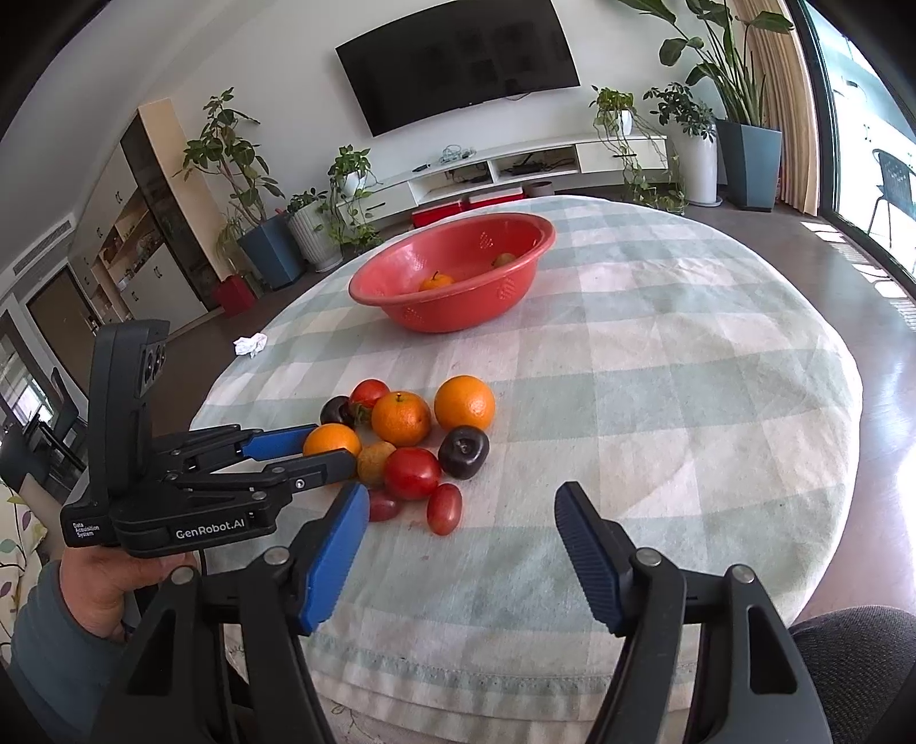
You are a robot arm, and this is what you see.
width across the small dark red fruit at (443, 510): 0.017 m
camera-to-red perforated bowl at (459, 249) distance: 0.376 m
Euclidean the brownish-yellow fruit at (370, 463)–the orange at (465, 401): 0.066 m
